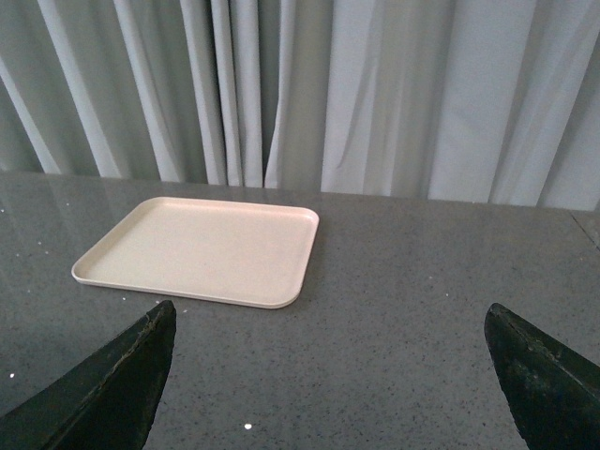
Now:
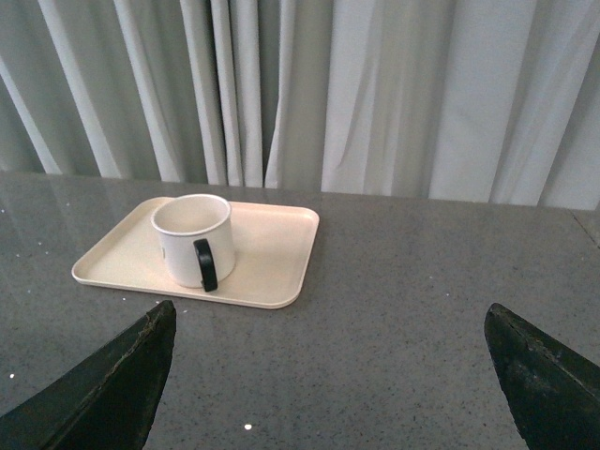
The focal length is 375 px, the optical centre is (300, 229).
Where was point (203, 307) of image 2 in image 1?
[203, 306]
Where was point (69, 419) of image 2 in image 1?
on the gripper
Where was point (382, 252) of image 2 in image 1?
[382, 252]
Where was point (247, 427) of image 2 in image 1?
[247, 426]
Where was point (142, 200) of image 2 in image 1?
[142, 200]
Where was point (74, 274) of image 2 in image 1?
[74, 274]
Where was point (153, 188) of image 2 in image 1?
[152, 188]
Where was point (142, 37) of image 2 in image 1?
[143, 38]
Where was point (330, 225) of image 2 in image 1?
[330, 225]
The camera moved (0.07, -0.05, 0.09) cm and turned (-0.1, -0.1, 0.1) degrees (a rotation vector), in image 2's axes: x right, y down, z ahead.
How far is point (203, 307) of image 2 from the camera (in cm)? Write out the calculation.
Match in image 1: (203, 306)
Lens distortion: small
Without the rotation = (203, 306) rotated by (0.1, 0.1, -0.1) degrees = (204, 305)
Parallax in y = 305 - 307 = -2 px, too small to triangulate
Estimated depth ≈ 44.0 cm
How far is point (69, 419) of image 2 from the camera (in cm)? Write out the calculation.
Match in image 1: it moves with the camera, so can't triangulate
Estimated depth ≈ 6.0 cm
